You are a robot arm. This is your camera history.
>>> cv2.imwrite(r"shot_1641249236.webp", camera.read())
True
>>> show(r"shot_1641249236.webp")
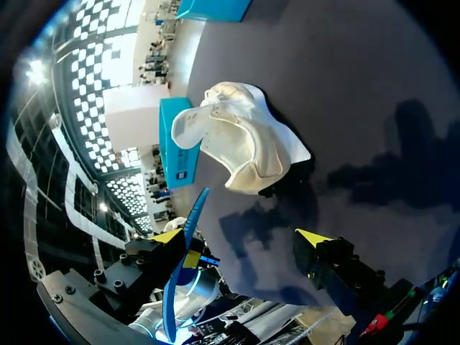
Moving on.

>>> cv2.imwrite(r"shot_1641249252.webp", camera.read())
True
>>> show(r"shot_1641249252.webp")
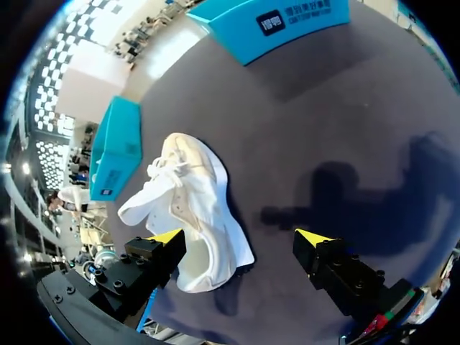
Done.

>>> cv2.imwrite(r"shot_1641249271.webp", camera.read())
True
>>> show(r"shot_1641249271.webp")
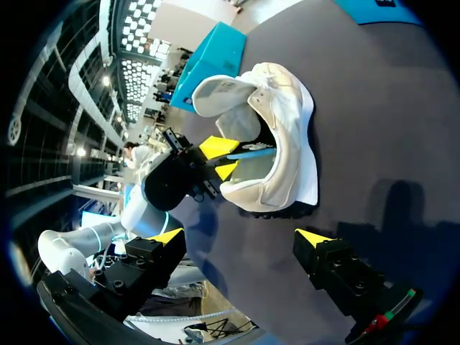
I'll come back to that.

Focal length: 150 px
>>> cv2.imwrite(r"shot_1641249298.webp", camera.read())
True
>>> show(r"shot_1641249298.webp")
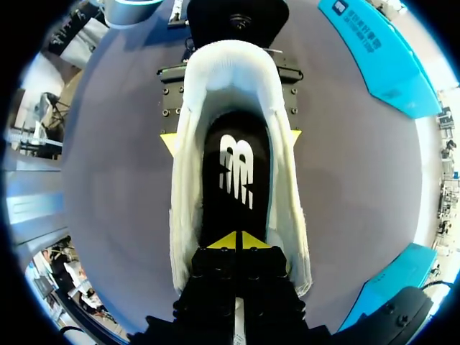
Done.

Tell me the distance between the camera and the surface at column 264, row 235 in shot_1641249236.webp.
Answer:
0.346 m
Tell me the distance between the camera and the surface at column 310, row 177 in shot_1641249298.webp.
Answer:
0.171 m
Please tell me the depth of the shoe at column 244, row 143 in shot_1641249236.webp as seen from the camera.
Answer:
0.270 m
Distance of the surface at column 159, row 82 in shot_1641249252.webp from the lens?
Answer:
0.450 m
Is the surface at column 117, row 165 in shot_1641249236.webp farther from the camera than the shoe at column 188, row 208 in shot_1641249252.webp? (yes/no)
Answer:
Yes
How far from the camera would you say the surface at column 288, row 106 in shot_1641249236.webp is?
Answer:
0.221 m
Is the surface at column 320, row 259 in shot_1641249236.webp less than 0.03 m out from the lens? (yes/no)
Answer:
No
